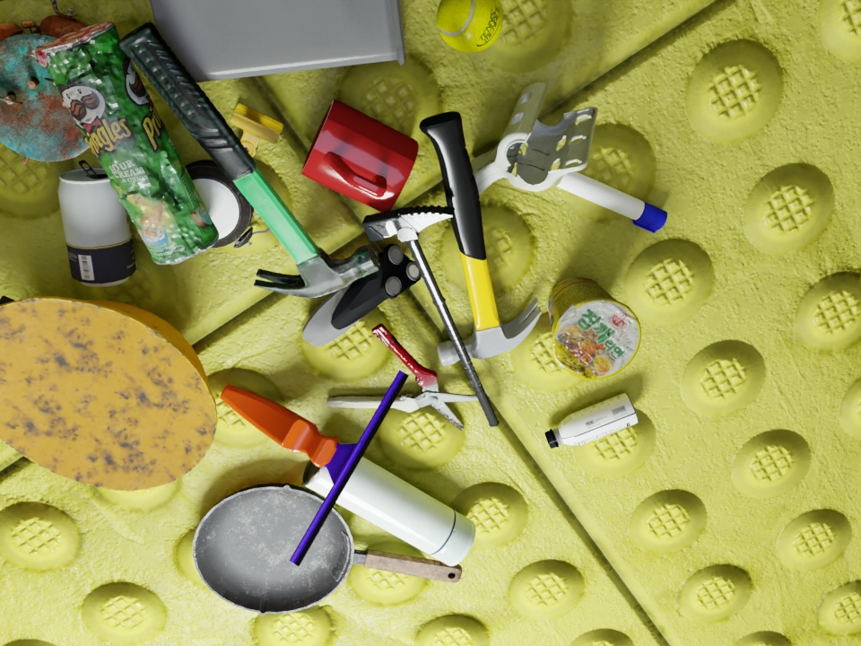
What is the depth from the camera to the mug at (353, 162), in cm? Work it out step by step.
Edges: (316, 134), (407, 179)
Physical size across the view ≈ 10.3 cm
Size in pixels = √((407 − 316)² + (179 − 134)²) = 102 px
Focal length ≈ 820 px
Depth = focal length × physical size ÷ size in pixels = 820 × 10.3 ÷ 102 = 82.8 cm
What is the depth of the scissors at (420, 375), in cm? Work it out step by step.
Edges: (372, 332), (478, 400)
Physical size across the view ≈ 15.3 cm
Size in pixels = √((478 − 372)² + (400 − 332)²) = 126 px
Depth = focal length × physical size ÷ size in pixels = 820 × 15.3 ÷ 126 = 99.6 cm
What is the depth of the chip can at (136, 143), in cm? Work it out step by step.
Edges: (70, 33), (186, 259)
Physical size across the view ≈ 23.9 cm
Size in pixels = √((186 − 70)² + (259 − 33)²) = 254 px
Depth = focal length × physical size ÷ size in pixels = 820 × 23.9 ÷ 254 = 77.2 cm
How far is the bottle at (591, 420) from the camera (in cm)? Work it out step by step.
Edges: (547, 441), (634, 407)
Physical size across the view ≈ 11.8 cm
Size in pixels = √((634 − 547)² + (441 − 407)²) = 93 px
Depth = focal length × physical size ÷ size in pixels = 820 × 11.8 ÷ 93 = 104.0 cm
